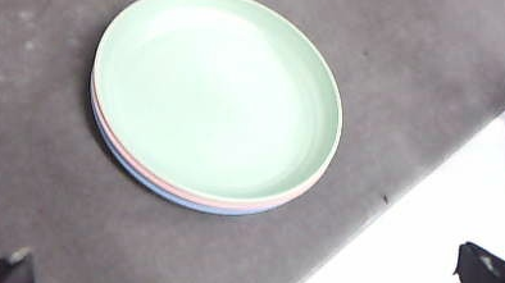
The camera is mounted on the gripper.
find the forward offset of the round pale-green plate @ (x=218, y=96) from the fingertips along the gripper's pointing direction Answer: 0.362 m
how much left or right till im lined up with the round pale-green plate @ (x=218, y=96) Answer: left 0.025 m
